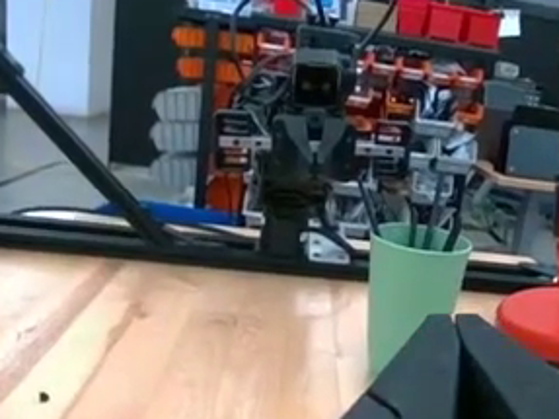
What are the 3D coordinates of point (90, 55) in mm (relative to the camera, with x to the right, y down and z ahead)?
(-1334, -1113, 4944)

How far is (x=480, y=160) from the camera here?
2.333 meters

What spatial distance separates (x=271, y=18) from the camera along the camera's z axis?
2.289 metres

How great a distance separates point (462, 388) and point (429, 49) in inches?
86.66

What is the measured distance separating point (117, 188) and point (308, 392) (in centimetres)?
36.4

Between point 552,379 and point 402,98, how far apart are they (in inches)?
90.13

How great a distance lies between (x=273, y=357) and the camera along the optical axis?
56.1 centimetres

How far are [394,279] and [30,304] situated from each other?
34.7 cm

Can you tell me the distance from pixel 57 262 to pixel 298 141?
34.2 cm

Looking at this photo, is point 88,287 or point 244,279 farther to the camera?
point 244,279

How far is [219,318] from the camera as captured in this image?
63.3 centimetres

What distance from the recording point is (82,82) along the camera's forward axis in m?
4.969

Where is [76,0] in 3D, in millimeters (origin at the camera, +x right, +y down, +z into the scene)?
(-1407, -1484, 4884)

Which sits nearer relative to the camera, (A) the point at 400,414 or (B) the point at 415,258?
(A) the point at 400,414

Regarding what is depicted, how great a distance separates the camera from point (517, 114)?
84.64 inches

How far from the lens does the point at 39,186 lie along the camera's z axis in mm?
3802

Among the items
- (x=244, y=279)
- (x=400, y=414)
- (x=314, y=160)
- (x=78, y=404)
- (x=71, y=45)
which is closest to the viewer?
(x=400, y=414)

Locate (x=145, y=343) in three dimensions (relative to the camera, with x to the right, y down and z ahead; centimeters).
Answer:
(-11.2, 11.6, 56.8)

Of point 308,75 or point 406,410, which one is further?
point 308,75

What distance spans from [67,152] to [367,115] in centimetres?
171.4

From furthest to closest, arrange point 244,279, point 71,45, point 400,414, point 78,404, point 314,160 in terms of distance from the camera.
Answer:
point 71,45 > point 244,279 > point 314,160 > point 78,404 > point 400,414

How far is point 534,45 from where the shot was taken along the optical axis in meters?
4.044

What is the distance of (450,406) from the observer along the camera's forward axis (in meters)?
0.069
